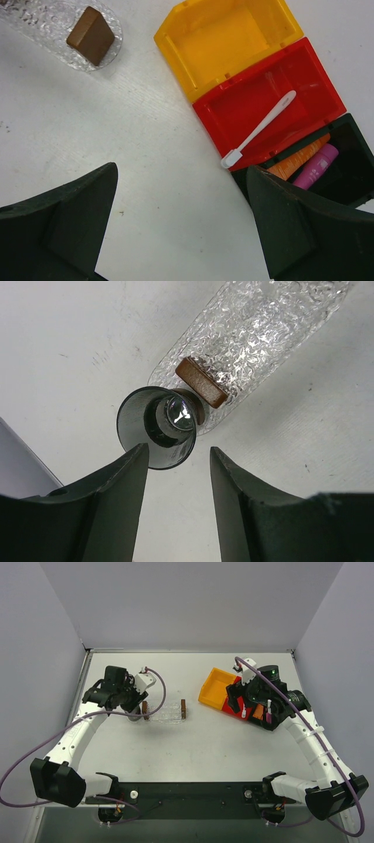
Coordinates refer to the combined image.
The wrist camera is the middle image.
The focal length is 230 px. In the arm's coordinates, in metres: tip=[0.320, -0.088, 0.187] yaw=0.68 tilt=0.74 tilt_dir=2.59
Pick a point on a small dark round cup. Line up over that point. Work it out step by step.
Small dark round cup: pixel (156, 427)
Where the gripper would land: (220, 412)
Error right in the picture: about -0.070 m
Error up in the picture: about -0.014 m
Picture right, in the arm's axes = (cos(yaw), sin(yaw)) = (cos(0.68), sin(0.68)) = (0.778, 0.629)
Picture up, in the arm's axes = (-sin(yaw), cos(yaw)) = (-0.629, 0.778)
Move = error right * picture right + error up * picture up = -0.070 * (0.778, 0.629) + (-0.014) * (-0.629, 0.778) = (-0.046, -0.055) m
Goal = tip + move = (0.320, -0.088) + (-0.046, -0.055) = (0.274, -0.143) m
Length of the move = sqrt((-0.046)^2 + (-0.055)^2) = 0.072 m
Lined up before the move (within 0.02 m)? 0.072 >= 0.02, so no
